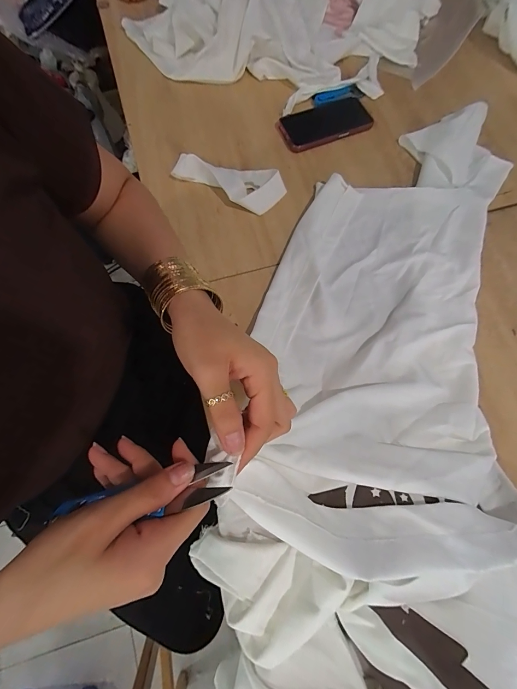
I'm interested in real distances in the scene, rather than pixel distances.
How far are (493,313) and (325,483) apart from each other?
37.7cm

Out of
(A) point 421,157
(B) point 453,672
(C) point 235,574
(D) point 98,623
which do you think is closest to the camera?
(B) point 453,672

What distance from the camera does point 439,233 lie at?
1.621 feet

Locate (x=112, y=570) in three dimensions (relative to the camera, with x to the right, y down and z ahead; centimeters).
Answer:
(-7.3, 11.4, 15.7)

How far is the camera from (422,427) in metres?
0.380

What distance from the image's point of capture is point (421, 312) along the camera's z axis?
443 mm

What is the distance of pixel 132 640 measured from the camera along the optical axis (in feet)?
3.137

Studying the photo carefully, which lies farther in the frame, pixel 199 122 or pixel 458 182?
pixel 199 122

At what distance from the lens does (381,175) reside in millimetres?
546

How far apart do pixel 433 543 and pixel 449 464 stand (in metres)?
0.090

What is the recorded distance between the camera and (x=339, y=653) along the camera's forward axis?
12.91 inches

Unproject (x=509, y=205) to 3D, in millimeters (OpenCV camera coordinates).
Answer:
(423, -235, 527)

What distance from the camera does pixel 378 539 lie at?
28.8 centimetres

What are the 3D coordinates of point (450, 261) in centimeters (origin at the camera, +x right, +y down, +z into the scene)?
(29.4, -12.8, 48.0)

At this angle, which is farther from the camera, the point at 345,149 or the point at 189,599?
the point at 345,149

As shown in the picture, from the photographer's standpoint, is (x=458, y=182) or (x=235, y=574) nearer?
(x=235, y=574)

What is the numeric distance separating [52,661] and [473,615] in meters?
1.266

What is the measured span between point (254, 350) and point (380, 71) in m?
0.716

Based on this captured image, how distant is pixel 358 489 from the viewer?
322 mm

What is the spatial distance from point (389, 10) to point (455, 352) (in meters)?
0.742

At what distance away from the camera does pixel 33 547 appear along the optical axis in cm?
16.4

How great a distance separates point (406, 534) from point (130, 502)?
25.5 cm

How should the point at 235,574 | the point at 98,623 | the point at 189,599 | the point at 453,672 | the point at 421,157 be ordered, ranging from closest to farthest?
the point at 453,672
the point at 235,574
the point at 189,599
the point at 421,157
the point at 98,623
